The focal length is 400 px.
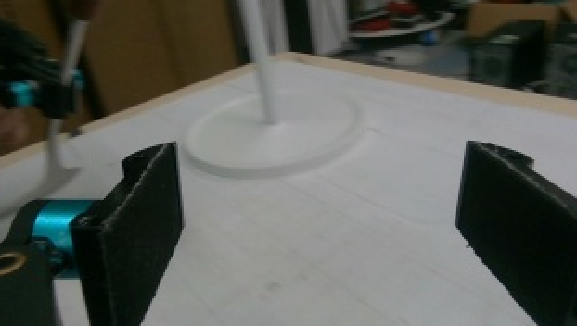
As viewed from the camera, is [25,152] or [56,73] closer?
[56,73]

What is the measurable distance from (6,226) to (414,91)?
0.477 meters

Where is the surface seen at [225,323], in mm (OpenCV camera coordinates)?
(-39, 98, 247)

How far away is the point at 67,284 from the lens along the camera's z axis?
0.973 feet

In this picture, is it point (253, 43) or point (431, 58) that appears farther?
point (431, 58)

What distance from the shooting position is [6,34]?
0.277 m

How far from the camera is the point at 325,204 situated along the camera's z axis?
337 mm

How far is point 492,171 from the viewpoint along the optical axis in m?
0.090

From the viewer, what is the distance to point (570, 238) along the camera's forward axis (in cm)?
6.7

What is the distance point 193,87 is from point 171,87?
1.323 m

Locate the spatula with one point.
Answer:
(73, 41)

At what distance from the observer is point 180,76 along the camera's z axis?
6.543ft

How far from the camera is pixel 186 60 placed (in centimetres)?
199.5

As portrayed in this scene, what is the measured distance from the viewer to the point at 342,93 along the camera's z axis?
0.515 meters

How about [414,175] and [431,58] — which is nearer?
[414,175]

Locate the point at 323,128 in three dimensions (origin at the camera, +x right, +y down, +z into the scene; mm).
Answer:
(38, -37, 436)

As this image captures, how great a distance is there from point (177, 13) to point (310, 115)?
5.545 ft
